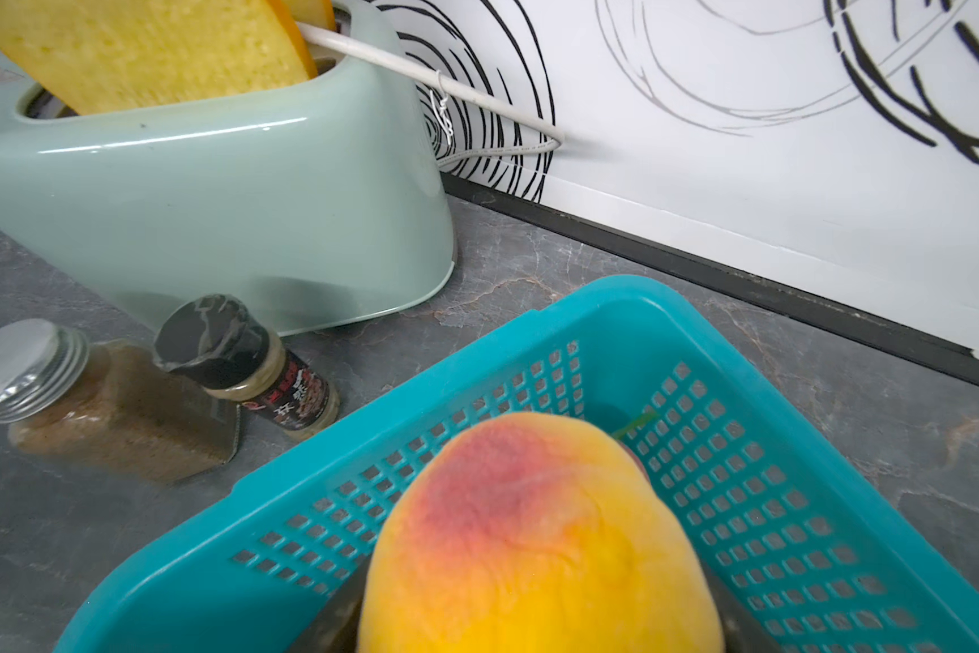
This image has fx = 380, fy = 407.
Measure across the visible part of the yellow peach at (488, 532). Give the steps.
Real span ~ 5.6 cm
Edge pixels: (381, 532), (684, 532)
Apparent span = 684 - 381 = 303 px
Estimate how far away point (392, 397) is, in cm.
16.3
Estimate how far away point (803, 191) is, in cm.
29.2
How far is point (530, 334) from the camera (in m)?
0.177
